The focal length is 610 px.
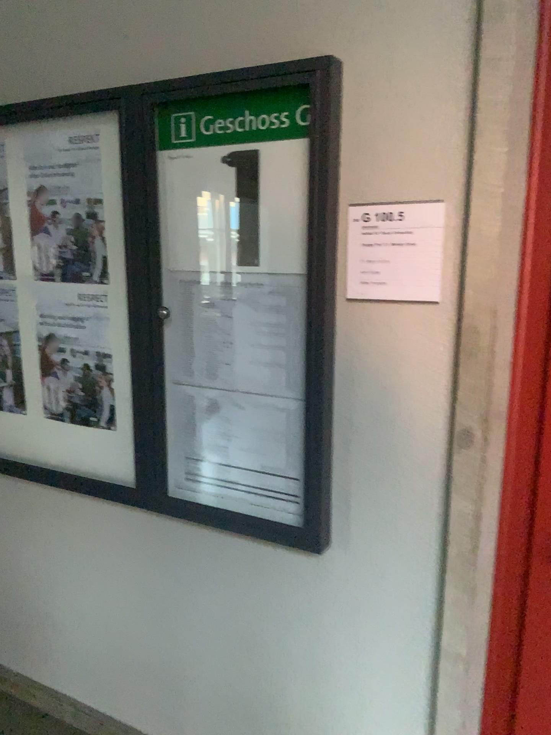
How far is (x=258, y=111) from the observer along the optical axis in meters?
1.43

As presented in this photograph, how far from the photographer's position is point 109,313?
1.76m

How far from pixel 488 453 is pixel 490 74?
76cm

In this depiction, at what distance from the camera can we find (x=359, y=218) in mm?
1355

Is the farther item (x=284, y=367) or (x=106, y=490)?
(x=106, y=490)

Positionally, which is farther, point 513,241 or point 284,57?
point 284,57

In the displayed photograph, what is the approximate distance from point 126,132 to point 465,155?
0.88m

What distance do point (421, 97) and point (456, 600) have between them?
108 centimetres

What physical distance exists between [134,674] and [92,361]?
3.33 ft

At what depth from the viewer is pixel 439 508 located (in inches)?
54.2

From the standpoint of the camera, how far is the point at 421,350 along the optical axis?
1345 millimetres

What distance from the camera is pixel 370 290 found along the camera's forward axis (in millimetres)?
1373

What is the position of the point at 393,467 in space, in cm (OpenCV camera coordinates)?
(28, 25, 142)

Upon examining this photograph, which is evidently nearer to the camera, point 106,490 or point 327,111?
point 327,111

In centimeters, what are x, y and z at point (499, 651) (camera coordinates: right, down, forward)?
(53, 68, 143)

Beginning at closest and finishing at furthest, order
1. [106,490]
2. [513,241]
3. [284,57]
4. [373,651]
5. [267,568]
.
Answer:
[513,241] < [284,57] < [373,651] < [267,568] < [106,490]

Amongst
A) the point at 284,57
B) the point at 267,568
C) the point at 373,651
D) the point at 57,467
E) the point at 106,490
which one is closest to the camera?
the point at 284,57

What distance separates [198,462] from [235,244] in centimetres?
60

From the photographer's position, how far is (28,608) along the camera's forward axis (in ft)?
7.12

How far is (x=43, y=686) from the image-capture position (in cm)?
218

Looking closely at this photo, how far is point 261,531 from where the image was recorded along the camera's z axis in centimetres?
156

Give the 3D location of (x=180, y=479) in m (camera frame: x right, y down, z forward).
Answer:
(-0.26, 0.33, 1.71)

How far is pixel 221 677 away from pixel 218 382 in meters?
0.89
